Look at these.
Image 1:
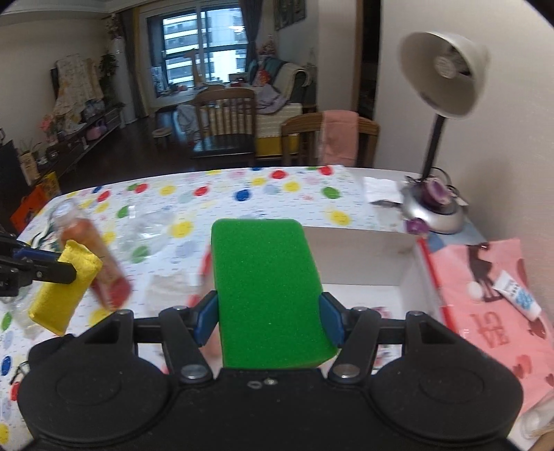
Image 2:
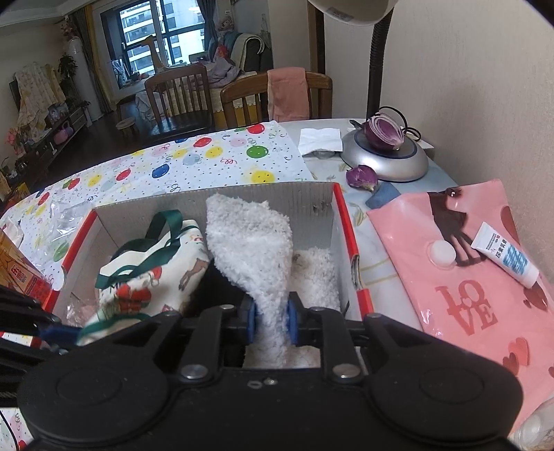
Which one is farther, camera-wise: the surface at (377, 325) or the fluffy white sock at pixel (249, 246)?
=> The fluffy white sock at pixel (249, 246)
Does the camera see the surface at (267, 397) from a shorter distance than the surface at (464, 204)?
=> Yes
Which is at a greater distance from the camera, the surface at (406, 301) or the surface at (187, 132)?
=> The surface at (187, 132)
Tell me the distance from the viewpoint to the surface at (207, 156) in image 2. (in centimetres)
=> 50.9 centimetres
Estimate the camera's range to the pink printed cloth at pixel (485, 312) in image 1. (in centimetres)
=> 31.0 centimetres
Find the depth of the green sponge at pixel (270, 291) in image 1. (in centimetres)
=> 14.2 centimetres
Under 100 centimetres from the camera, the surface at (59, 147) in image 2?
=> No
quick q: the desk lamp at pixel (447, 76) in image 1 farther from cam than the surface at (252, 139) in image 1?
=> No
